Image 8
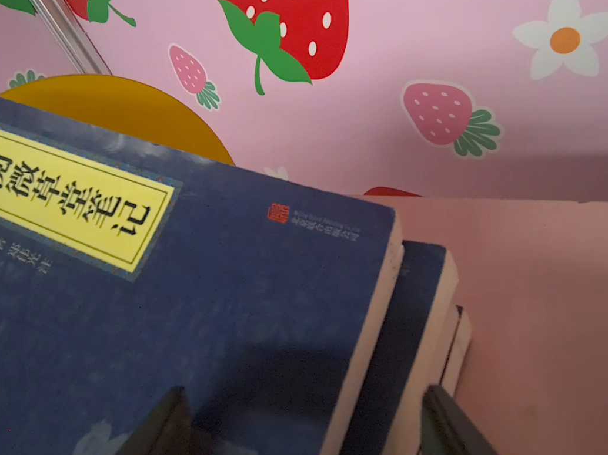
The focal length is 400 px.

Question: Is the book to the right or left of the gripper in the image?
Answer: Left

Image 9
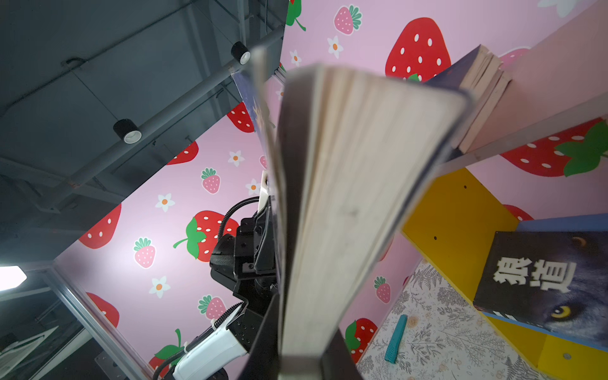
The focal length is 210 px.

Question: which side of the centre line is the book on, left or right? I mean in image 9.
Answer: Right

